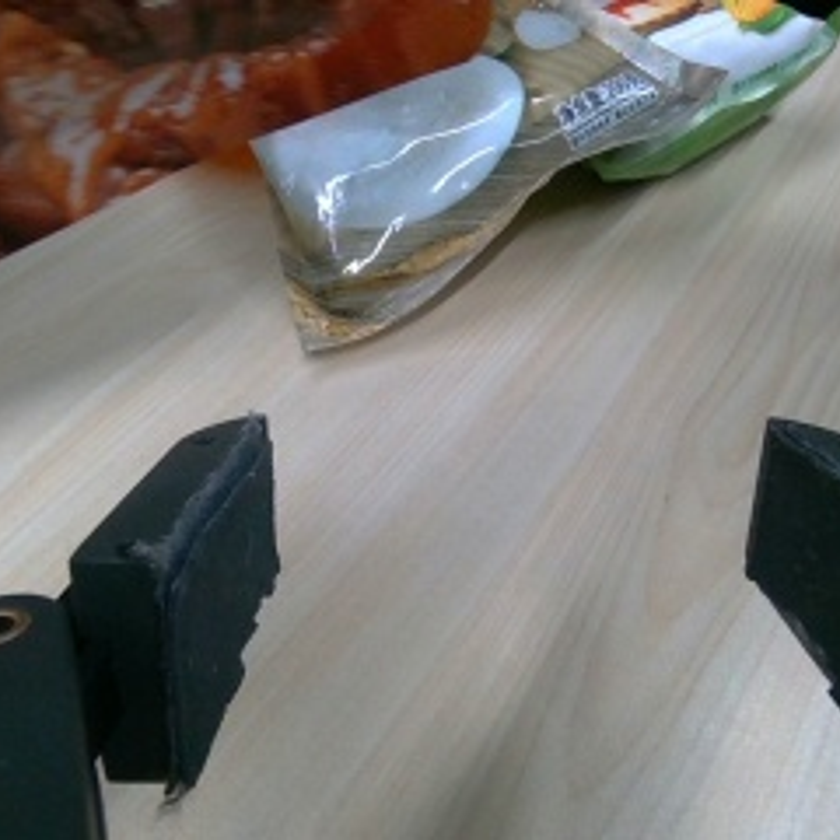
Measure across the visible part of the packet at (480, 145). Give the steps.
True size ≈ 13.8 cm
Endpoints: (281, 255), (656, 50)
Size in the image = √((656 - 281)² + (255 - 50)²) = 427 px
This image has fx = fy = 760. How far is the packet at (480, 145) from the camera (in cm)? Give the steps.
Distance = focal length · true size / size in the image = 760 · 13.8 / 427 = 24.6 cm
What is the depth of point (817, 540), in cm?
8.6
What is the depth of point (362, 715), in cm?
15.7
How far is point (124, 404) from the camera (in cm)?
21.1
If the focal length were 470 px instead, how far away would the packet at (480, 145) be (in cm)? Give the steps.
Distance = focal length · true size / size in the image = 470 · 13.8 / 427 = 15.2 cm
